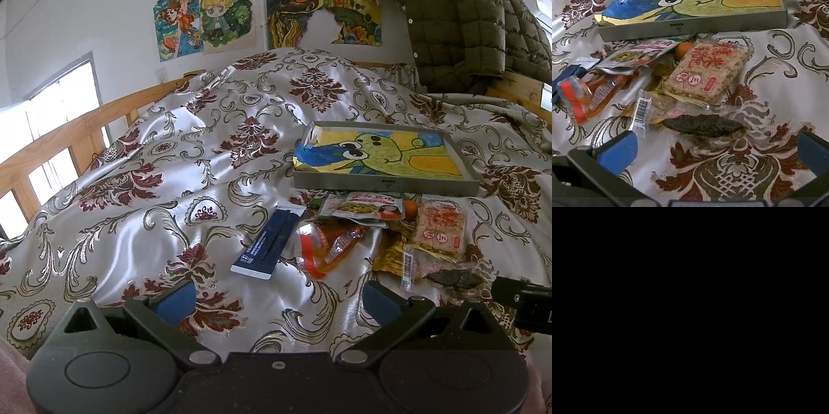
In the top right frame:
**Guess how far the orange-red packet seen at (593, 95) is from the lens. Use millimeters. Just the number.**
321

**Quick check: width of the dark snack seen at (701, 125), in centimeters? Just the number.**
2.7

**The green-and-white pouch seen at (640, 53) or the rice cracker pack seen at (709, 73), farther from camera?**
green-and-white pouch

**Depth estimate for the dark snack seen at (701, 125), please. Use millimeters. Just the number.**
264

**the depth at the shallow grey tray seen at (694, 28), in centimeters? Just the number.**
42.5

